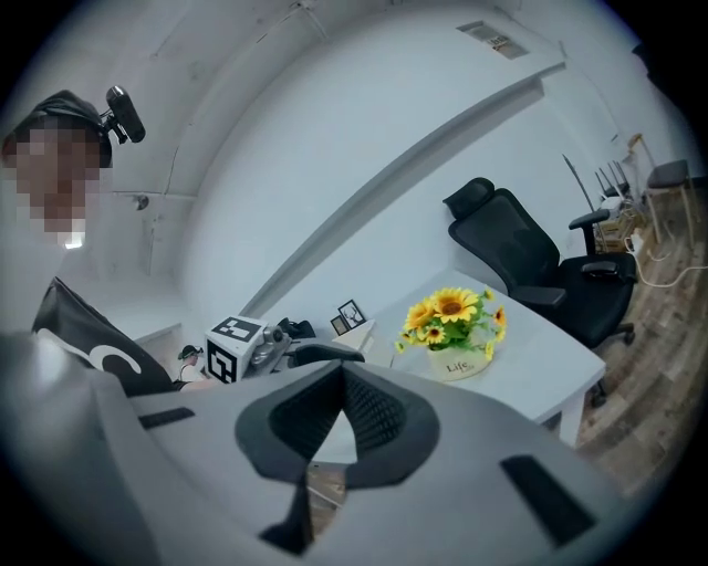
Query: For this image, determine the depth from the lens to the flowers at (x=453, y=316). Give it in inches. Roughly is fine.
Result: 9
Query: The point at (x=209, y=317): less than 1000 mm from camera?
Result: No
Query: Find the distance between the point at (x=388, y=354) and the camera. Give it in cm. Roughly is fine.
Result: 48
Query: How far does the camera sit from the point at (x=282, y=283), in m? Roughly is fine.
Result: 1.34
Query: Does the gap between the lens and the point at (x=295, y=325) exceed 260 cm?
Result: No
